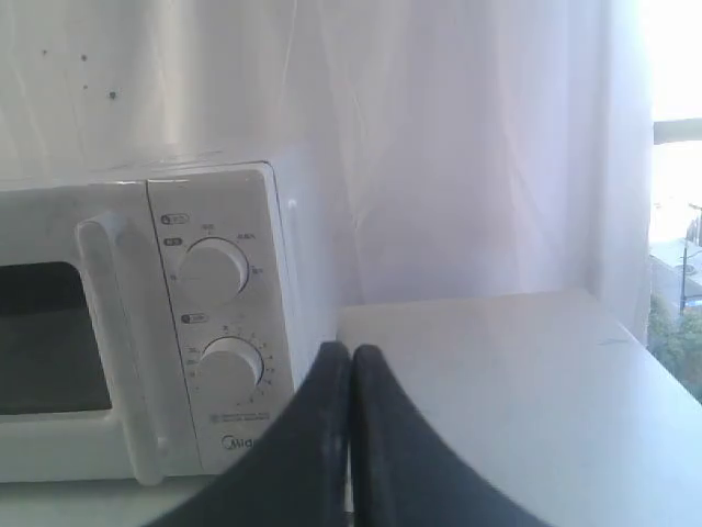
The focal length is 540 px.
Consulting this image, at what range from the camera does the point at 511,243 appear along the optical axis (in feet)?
2.68

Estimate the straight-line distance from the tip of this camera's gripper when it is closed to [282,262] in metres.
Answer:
0.32

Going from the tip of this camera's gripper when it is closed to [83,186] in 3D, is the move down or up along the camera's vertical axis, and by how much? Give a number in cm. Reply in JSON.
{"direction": "up", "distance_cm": 7.3}

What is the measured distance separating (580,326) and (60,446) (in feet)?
1.95

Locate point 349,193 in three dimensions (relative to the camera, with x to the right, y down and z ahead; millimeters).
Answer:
(0, -72, 808)

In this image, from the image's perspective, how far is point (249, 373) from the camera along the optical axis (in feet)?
1.38

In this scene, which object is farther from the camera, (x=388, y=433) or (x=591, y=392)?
(x=591, y=392)

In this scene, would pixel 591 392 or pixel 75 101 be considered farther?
pixel 75 101

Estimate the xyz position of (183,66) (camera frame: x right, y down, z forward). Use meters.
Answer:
(-0.226, -0.239, 0.742)

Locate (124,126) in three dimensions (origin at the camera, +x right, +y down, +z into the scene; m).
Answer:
(-0.317, -0.162, 0.766)

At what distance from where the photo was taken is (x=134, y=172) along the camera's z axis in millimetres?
448

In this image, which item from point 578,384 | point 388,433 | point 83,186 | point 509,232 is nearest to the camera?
point 388,433

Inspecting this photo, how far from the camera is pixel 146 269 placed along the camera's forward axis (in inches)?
16.17

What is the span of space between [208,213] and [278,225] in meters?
0.06

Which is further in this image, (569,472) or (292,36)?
(292,36)

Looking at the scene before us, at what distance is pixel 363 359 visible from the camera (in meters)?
0.11

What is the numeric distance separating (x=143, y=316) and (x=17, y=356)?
0.13 meters

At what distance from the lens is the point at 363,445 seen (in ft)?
0.26

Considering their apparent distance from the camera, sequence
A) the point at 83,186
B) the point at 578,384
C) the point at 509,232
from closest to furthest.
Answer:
the point at 83,186, the point at 578,384, the point at 509,232

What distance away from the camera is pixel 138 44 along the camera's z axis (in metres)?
0.74

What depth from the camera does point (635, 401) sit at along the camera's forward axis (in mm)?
525

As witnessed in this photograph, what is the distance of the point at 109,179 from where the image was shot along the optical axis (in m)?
0.41

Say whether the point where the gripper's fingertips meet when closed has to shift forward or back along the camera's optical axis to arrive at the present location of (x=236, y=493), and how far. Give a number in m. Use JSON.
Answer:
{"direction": "back", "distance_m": 0.056}

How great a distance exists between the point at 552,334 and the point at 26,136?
2.523 ft

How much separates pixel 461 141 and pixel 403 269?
0.700 feet

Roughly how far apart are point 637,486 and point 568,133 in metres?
0.49

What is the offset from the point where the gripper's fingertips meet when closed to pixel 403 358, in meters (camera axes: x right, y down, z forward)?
(0.065, 0.109, 0.535)
